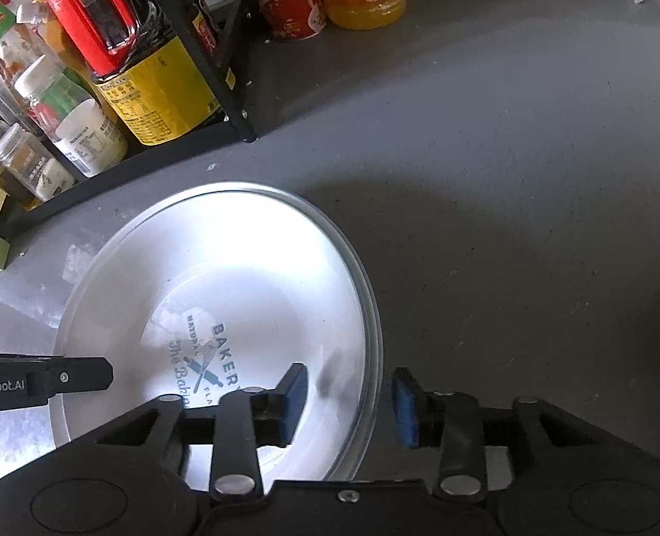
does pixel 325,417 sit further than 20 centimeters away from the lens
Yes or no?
No
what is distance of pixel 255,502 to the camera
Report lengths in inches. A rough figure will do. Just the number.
2
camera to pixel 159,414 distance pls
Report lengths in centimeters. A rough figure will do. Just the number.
8
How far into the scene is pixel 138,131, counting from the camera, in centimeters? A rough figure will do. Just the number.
27
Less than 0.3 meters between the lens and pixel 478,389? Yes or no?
Yes
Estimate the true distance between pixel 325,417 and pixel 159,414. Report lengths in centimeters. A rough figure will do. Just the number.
7
